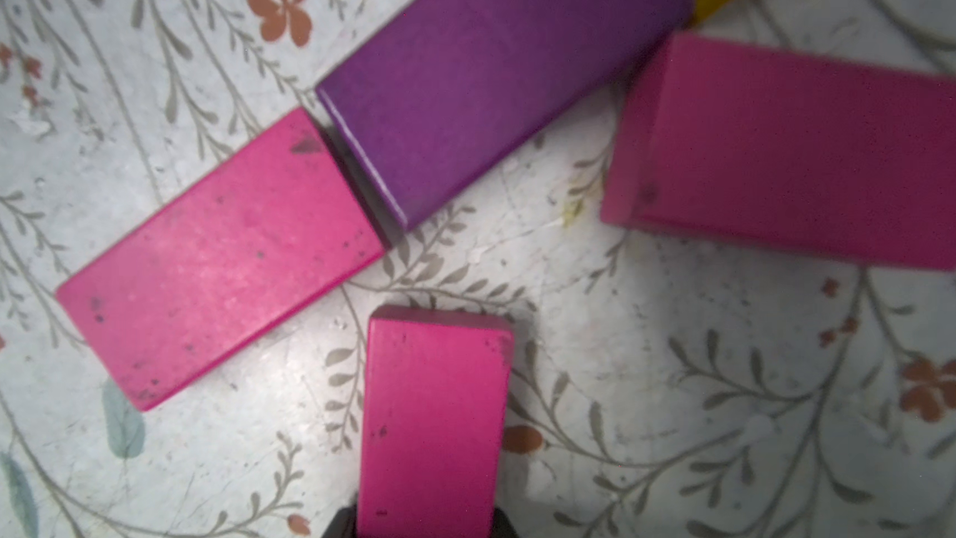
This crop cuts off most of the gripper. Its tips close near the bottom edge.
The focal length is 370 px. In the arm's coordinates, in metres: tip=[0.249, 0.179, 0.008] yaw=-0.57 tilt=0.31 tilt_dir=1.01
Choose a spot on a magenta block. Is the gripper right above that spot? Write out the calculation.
Magenta block: pixel (267, 235)
Where the gripper would land: (424, 531)
Gap right in the image ~ -0.030 m
Gap up in the image ~ 0.067 m
Image right, in the arm's axes = (cos(yaw), sin(yaw)) = (cos(-0.57), sin(-0.57)) = (0.842, -0.540)
Image up, in the arm's axes = (-sin(yaw), cos(yaw)) = (0.540, 0.842)
Move = gap right * image right + gap up * image up = -0.030 * (0.842, -0.540) + 0.067 * (0.540, 0.842) = (0.011, 0.073) m
Goal = tip + move = (0.249, 0.179) + (0.011, 0.073) = (0.260, 0.252) m
Distance to move = sqrt(0.011**2 + 0.073**2) = 0.074 m
Lined up (within 0.02 m)? 0.074 >= 0.02, so no
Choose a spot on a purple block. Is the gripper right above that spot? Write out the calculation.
Purple block: pixel (481, 64)
Where the gripper would land: (424, 531)
Gap right in the image ~ 0.008 m
Gap up in the image ~ 0.094 m
Image right, in the arm's axes = (cos(yaw), sin(yaw)) = (cos(-0.57), sin(-0.57)) = (0.842, -0.540)
Image up, in the arm's axes = (-sin(yaw), cos(yaw)) = (0.540, 0.842)
Move = gap right * image right + gap up * image up = 0.008 * (0.842, -0.540) + 0.094 * (0.540, 0.842) = (0.057, 0.075) m
Goal = tip + move = (0.249, 0.179) + (0.057, 0.075) = (0.306, 0.254) m
Distance to move = sqrt(0.057**2 + 0.075**2) = 0.094 m
Lined up (within 0.02 m)? 0.094 >= 0.02, so no
